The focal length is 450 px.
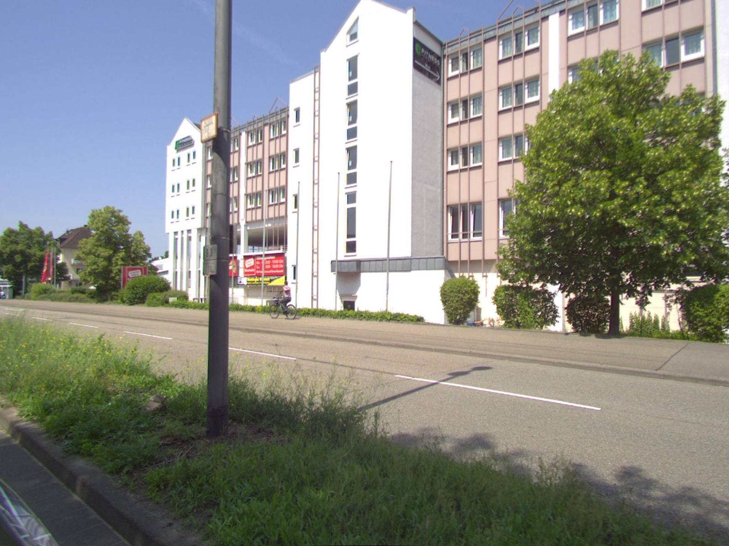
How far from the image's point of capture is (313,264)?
31349mm

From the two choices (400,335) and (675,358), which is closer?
(675,358)

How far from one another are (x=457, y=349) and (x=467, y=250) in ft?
54.0

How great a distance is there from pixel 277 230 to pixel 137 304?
1321cm

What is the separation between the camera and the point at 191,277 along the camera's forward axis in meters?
47.9

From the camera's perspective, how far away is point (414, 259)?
25.6m

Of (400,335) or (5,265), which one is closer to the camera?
(400,335)

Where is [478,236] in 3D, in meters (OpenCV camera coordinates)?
(7.39, -2.31, 29.47)

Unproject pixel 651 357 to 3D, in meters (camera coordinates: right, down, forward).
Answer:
(6.47, 1.86, 10.23)

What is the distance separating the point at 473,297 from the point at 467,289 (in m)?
0.41

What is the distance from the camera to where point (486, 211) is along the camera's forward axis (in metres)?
26.5

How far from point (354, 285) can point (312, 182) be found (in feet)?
26.2

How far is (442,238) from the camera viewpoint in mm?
28384

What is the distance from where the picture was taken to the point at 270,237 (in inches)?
1877

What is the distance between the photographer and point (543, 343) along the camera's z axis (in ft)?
41.8

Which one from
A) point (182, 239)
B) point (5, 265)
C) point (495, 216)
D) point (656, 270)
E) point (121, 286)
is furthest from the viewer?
point (5, 265)

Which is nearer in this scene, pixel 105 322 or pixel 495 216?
pixel 105 322

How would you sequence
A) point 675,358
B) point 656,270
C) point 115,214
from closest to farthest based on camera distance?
point 675,358
point 656,270
point 115,214

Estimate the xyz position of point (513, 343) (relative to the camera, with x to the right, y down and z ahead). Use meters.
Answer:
(4.09, 1.89, 12.52)

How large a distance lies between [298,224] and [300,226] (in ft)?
0.95

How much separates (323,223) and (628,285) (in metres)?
20.7

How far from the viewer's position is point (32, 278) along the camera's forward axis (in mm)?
63278

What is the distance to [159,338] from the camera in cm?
1435
